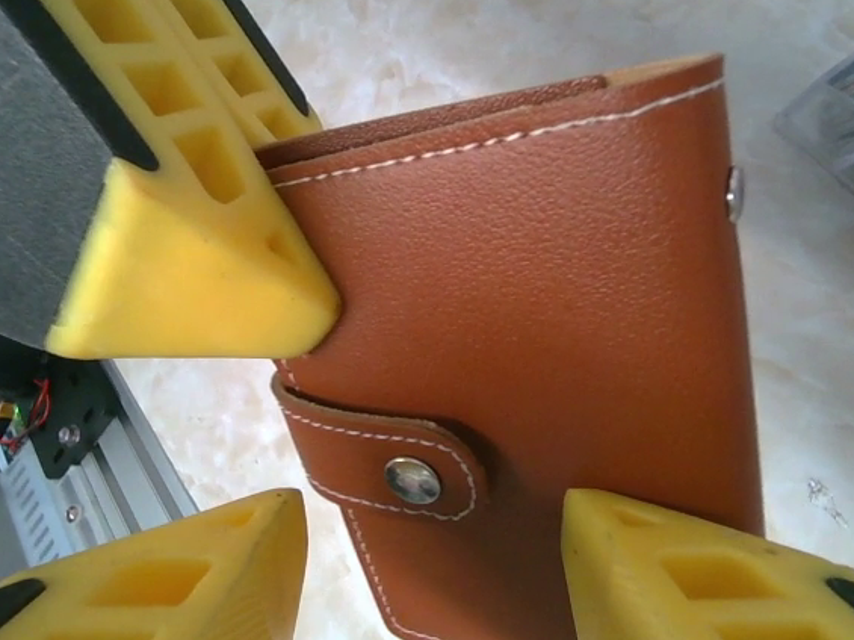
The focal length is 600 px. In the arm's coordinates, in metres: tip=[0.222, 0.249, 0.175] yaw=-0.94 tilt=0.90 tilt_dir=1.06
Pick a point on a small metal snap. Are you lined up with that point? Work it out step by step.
Small metal snap: at (413, 481)
Going straight down, the gripper lands at: (445, 516)
Error right in the picture ≈ -0.004 m
Error up in the picture ≈ 0.006 m
Picture right, in the arm's axes = (cos(yaw), sin(yaw)) = (cos(-0.94), sin(-0.94)) = (0.590, -0.808)
Picture up, in the arm's axes = (-sin(yaw), cos(yaw)) = (0.808, 0.590)
Move = error right * picture right + error up * picture up = -0.004 * (0.590, -0.808) + 0.006 * (0.808, 0.590) = (0.002, 0.007) m
Target = tip + move = (0.222, 0.249) + (0.002, 0.007) = (0.224, 0.256) m
Distance to move = sqrt(0.002^2 + 0.007^2) = 0.007 m
Lined up (within 0.02 m)? 0.007 < 0.02, so yes
